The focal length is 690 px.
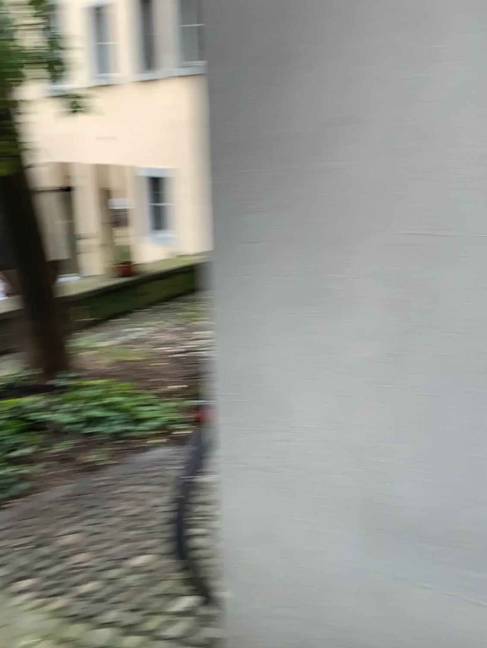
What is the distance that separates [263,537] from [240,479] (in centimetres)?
17

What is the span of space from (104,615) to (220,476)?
919mm

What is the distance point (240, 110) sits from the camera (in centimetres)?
158

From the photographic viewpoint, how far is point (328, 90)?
1467mm

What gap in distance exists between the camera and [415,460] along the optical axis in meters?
1.61

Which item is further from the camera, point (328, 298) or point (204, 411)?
point (204, 411)

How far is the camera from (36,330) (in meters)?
4.89

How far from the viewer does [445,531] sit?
5.31ft

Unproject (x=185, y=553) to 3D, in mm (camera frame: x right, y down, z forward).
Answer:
(-169, 667, 2042)

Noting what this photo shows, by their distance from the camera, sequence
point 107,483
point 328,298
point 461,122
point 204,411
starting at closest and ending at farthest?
point 461,122 → point 328,298 → point 204,411 → point 107,483

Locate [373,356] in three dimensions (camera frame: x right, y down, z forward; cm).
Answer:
(30, 7, 159)

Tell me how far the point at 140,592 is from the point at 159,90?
179 centimetres

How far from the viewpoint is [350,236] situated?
5.03 feet

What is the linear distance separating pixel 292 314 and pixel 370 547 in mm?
602

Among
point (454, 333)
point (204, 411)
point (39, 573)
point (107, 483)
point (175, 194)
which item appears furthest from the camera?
point (107, 483)

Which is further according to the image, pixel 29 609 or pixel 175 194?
pixel 29 609

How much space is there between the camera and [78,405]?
455cm

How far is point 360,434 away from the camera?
166cm

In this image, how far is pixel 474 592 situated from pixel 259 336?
0.76 meters

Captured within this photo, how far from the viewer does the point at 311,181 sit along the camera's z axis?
5.06 feet

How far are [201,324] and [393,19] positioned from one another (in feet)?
2.78

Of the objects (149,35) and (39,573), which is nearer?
(149,35)

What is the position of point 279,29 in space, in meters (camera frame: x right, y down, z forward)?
(0.08, -0.64, 1.48)
